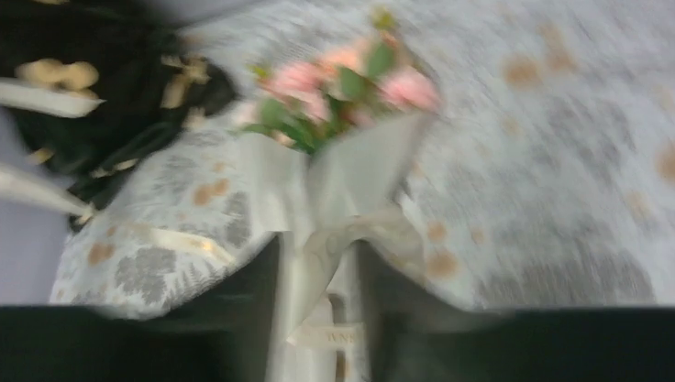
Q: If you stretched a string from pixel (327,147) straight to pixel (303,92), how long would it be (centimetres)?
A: roughly 7.9 centimetres
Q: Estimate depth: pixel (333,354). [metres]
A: roughly 0.471 metres
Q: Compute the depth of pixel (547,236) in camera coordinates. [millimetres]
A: roughly 409 millimetres
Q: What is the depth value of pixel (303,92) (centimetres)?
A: roughly 49.6 centimetres
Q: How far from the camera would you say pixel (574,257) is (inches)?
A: roughly 15.5 inches
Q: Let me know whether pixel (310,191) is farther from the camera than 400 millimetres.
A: yes
